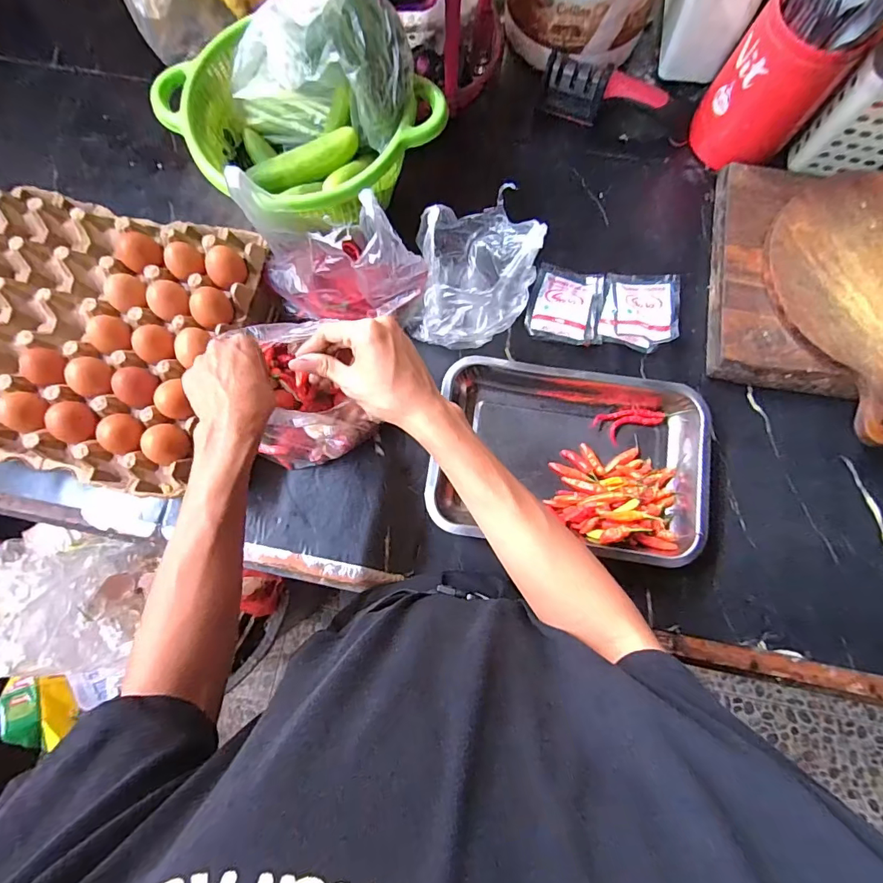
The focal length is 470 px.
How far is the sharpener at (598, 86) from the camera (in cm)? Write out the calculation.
Endpoints: (543, 81), (689, 124)
Actual span ≈ 20.4 cm
Span in the image = √((689 − 543)² + (124 − 81)²) = 152 px
Depth = focal length × actual span ÷ span in the image = 470 × 20.4 ÷ 152 = 63.1 cm
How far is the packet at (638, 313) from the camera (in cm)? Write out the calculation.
Endpoints: (599, 313), (679, 313)
Actual span ≈ 9.8 cm
Span in the image = 679 − 599 = 80 px
Depth = focal length × actual span ÷ span in the image = 470 × 9.8 ÷ 80 = 57.6 cm
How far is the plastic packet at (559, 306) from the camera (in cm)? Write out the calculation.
Endpoints: (531, 300), (599, 311)
Actual span ≈ 8.7 cm
Span in the image = √((599 − 531)² + (311 − 300)²) = 69 px
Depth = focal length × actual span ÷ span in the image = 470 × 8.7 ÷ 69 = 59.3 cm
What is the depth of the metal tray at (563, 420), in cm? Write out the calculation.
Endpoints: (428, 462), (709, 507)
Actual span ≈ 32.4 cm
Span in the image = √((709 − 428)² + (507 − 462)²) = 285 px
Depth = focal length × actual span ÷ span in the image = 470 × 32.4 ÷ 285 = 53.4 cm
